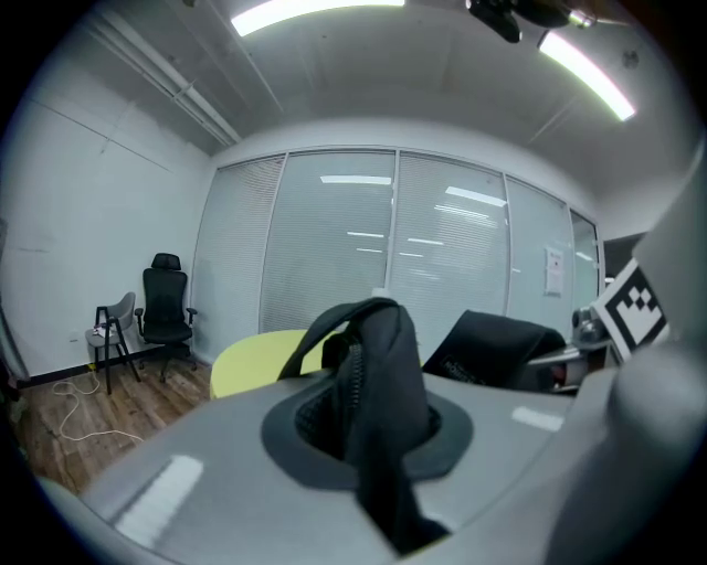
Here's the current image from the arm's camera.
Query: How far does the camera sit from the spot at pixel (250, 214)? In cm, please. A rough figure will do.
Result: 147 cm.
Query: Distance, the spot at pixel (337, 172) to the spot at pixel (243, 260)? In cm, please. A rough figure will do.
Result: That's roughly 124 cm.
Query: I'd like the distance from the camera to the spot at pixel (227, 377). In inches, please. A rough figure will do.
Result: Depth: 19 in.
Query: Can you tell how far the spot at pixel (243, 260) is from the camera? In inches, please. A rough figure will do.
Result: 57 in or so.
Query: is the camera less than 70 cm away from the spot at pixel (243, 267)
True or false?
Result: false
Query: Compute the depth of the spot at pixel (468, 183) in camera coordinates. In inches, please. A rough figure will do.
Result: It's roughly 49 in from the lens.
